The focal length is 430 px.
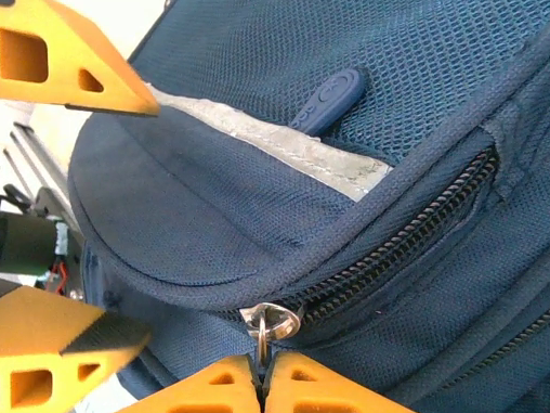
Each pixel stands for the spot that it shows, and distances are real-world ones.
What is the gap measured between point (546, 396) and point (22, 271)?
0.45m

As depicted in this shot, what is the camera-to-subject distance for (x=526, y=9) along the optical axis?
88mm

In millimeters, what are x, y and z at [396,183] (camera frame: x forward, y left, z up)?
(78, -22, 4)

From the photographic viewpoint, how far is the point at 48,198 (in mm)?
493

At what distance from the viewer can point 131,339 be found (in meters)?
0.12

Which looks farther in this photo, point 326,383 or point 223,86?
point 223,86

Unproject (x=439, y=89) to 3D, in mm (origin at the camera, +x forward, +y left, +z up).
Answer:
(91, -34, 24)

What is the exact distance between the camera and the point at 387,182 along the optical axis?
0.08m

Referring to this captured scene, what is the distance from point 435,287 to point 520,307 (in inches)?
0.68

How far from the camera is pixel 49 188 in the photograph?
0.51 metres

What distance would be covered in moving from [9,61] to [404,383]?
11.5 cm

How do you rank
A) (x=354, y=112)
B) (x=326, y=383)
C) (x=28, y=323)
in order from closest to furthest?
(x=326, y=383)
(x=354, y=112)
(x=28, y=323)

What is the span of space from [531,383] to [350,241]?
59 mm

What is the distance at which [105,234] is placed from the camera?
0.12 m

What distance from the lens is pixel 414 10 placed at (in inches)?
4.22

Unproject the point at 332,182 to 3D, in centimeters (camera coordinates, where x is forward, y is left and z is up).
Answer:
(9.1, -1.2, 0.5)

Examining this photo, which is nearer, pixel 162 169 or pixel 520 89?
pixel 520 89

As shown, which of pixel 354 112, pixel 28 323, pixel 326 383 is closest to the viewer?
pixel 326 383

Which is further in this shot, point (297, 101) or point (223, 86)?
point (223, 86)

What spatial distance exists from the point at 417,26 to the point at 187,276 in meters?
0.08

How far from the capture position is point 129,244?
115 mm

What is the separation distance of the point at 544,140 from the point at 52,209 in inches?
19.88

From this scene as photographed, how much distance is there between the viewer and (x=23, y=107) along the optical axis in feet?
2.16
